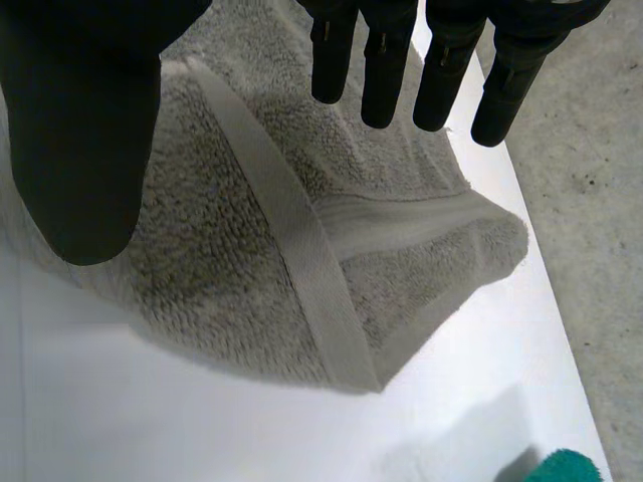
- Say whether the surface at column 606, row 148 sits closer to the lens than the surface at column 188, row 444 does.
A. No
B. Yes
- A.
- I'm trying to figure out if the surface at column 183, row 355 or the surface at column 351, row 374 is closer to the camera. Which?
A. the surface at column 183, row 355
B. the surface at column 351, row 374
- A.
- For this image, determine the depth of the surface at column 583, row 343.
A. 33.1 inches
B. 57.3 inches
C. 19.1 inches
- C.
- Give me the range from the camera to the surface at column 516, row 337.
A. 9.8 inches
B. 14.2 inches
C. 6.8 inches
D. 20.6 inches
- B.
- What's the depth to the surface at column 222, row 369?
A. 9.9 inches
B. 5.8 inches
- B.
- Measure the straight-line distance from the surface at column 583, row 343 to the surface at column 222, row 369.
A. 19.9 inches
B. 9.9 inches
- A.
